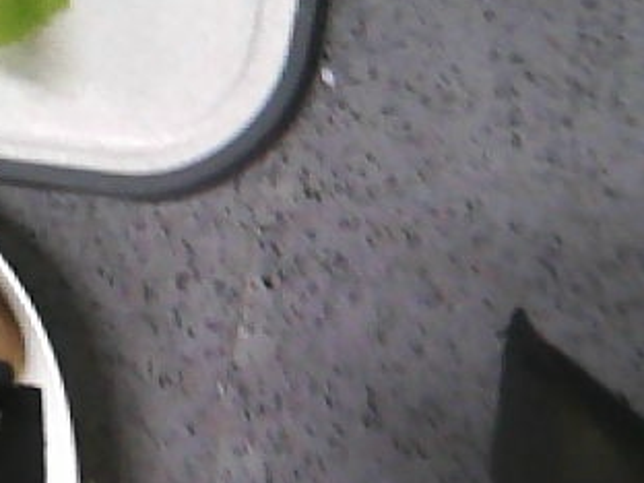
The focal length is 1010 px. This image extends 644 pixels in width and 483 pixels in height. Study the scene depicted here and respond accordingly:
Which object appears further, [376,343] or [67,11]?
[67,11]

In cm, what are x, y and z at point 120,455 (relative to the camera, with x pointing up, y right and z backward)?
(-5.1, -4.8, -24.5)

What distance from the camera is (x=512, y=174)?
24.8cm

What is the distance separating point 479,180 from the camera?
0.816ft

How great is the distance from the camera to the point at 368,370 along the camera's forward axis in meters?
0.241

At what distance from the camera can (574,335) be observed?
235mm

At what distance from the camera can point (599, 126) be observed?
0.811 feet

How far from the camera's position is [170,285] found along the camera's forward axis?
255 mm

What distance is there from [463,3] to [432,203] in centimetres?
5.5

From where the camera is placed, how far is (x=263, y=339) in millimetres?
247

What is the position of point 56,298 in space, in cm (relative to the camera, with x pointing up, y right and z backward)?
(-1.5, -6.8, -25.9)

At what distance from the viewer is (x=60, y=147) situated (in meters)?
0.263

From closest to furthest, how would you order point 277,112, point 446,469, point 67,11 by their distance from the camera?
point 446,469
point 277,112
point 67,11

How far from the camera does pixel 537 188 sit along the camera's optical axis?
9.68 inches

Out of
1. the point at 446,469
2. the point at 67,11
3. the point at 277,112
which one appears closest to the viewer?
the point at 446,469

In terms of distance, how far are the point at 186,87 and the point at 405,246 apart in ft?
0.231

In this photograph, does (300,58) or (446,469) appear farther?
(300,58)

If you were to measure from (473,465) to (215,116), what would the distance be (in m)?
0.103

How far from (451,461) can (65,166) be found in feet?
0.393

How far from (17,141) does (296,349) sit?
3.69 inches

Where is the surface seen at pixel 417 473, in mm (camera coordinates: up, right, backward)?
(-51, 21, -233)

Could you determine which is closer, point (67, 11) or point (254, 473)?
point (254, 473)
